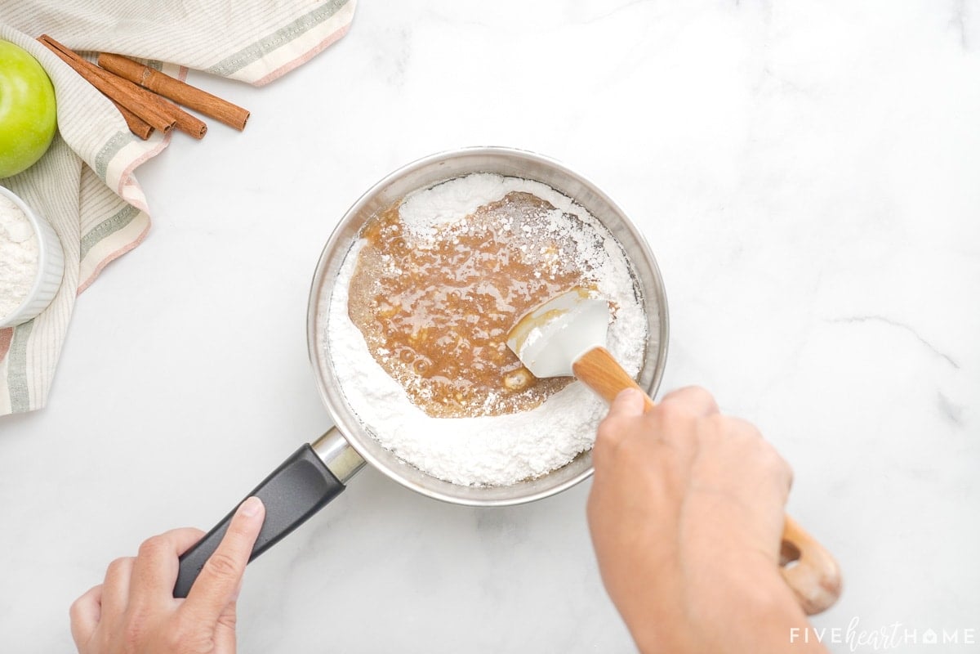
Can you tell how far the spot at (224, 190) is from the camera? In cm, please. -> 53.8 centimeters or so.
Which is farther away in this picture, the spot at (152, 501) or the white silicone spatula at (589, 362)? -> The spot at (152, 501) is deeper.
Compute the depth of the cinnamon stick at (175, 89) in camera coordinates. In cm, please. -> Around 53.4 centimeters.
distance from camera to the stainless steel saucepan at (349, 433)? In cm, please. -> 47.9 centimeters from the camera.
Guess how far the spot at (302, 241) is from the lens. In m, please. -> Approximately 0.536 meters.
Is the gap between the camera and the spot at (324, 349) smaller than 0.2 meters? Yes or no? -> no
